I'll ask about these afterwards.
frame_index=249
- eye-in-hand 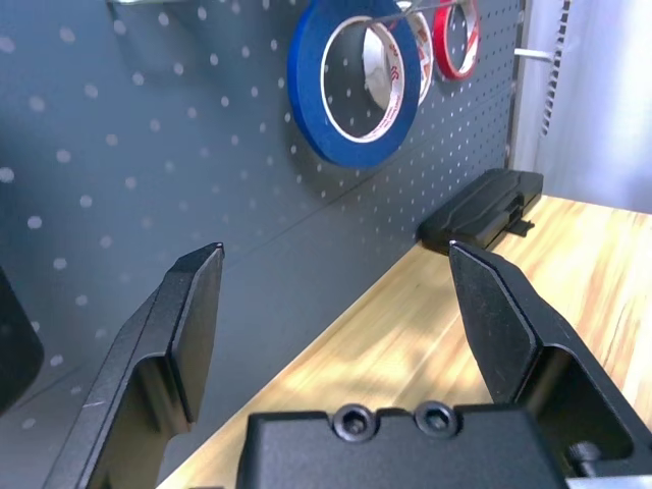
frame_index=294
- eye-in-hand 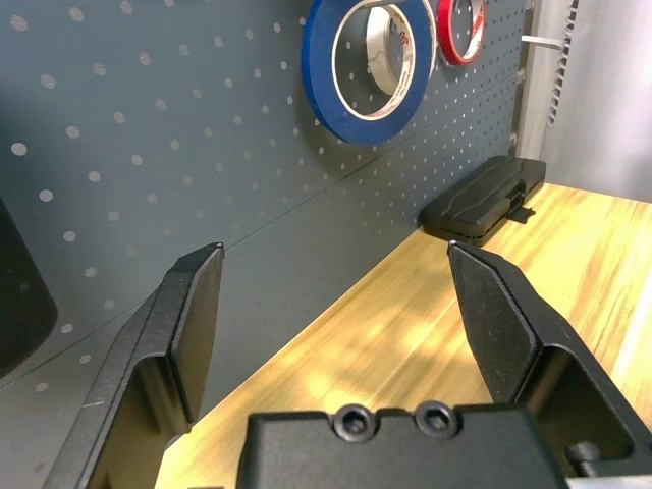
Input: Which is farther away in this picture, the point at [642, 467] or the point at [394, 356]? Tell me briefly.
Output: The point at [394, 356] is more distant.
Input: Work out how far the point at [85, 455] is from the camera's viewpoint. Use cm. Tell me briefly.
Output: It's 6.1 cm away.
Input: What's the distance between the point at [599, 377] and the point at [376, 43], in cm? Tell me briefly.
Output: About 33.4 cm.
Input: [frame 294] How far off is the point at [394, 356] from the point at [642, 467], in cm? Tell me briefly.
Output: Somewhere around 31.6 cm.
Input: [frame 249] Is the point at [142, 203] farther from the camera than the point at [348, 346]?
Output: No
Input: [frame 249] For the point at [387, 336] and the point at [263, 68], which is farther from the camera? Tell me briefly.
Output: The point at [387, 336] is further.
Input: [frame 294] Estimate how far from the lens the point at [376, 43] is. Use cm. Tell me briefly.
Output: Roughly 34.2 cm.
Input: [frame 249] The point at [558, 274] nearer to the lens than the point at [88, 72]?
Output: No
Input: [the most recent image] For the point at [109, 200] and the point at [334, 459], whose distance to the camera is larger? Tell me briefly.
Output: The point at [109, 200] is the more distant one.
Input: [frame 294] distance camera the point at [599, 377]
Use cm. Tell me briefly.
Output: The point at [599, 377] sits about 7.4 cm away.
